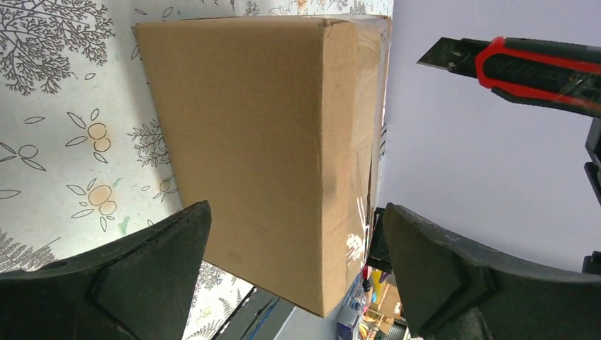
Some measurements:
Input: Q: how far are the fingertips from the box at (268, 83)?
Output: 2.4 inches
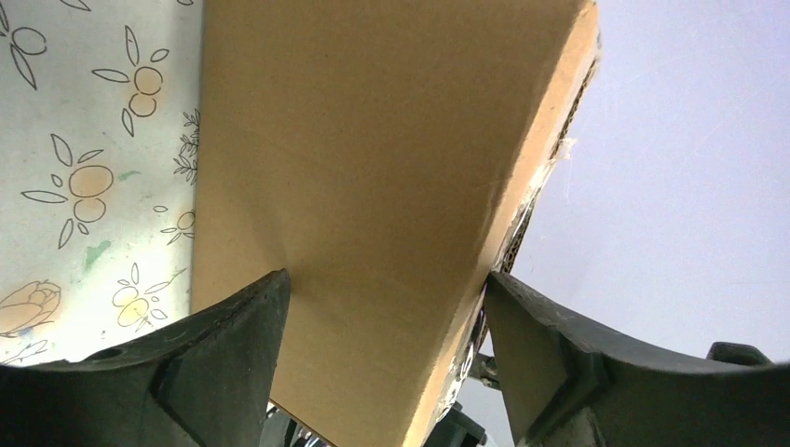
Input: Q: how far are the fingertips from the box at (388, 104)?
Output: 2.6 inches
